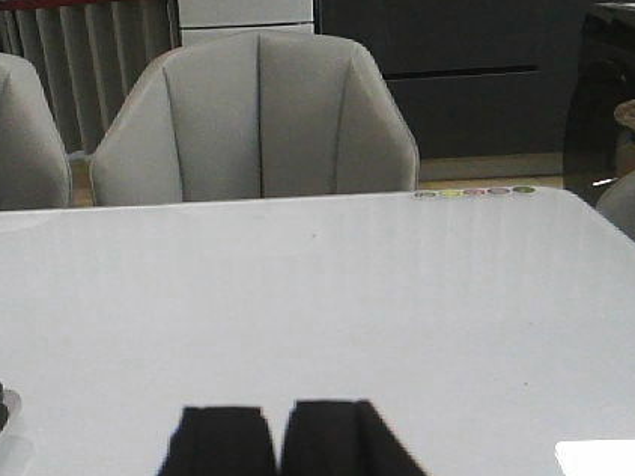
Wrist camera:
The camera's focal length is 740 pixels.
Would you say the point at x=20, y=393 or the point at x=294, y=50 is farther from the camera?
The point at x=294, y=50.
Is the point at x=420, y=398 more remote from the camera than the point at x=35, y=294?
No.
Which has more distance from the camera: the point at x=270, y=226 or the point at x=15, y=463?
The point at x=270, y=226.
